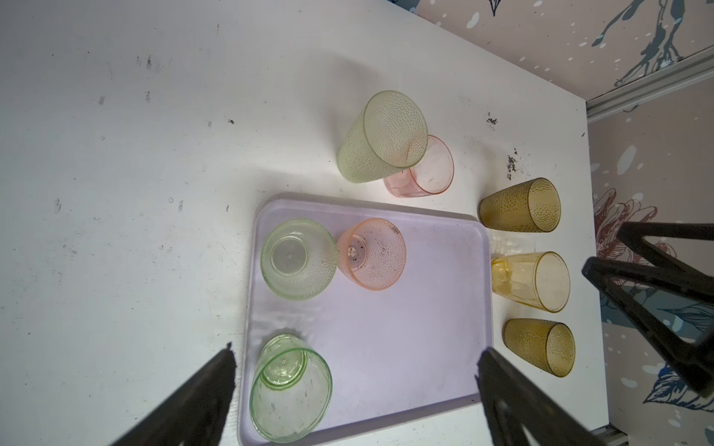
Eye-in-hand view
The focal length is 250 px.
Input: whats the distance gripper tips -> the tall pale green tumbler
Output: roughly 20.1 cm
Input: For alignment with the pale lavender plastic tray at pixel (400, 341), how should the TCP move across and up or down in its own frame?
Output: right by 6.7 cm; down by 22.3 cm
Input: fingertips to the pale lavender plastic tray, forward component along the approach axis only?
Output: roughly 18.6 cm
